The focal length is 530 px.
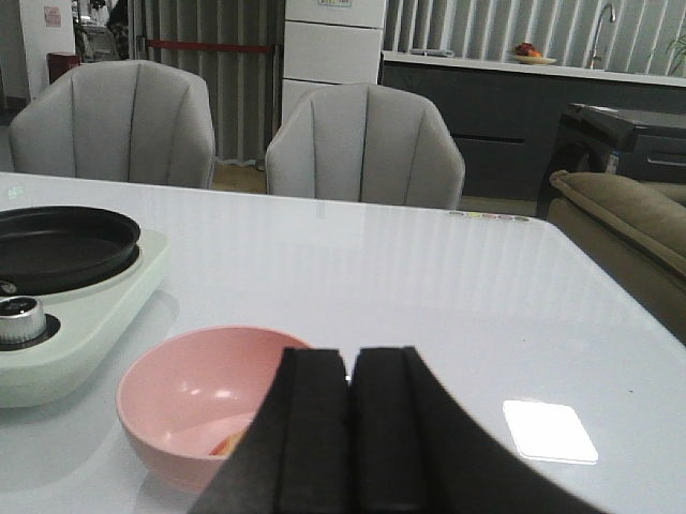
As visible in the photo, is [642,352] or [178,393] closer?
[178,393]

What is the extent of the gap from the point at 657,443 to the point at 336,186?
100.2cm

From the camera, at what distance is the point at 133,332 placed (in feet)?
1.60

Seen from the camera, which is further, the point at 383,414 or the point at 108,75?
the point at 108,75

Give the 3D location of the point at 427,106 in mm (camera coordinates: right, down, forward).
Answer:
(216, -342, 1310)

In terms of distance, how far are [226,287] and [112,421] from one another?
22.1 centimetres

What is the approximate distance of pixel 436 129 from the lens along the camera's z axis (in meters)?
1.26

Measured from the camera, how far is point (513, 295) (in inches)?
24.76

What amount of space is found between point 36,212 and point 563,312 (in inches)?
22.55

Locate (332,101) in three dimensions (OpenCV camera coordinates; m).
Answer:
(-0.017, -0.357, 1.313)

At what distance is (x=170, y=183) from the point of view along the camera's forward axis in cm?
130.8

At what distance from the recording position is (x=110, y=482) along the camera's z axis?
1.098 feet

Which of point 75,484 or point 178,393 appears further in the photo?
point 178,393

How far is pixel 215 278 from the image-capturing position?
603mm

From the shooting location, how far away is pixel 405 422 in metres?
0.09

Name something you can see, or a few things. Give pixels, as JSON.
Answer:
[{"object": "shrimp", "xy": [227, 441]}]

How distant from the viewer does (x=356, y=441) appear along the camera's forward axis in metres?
0.09
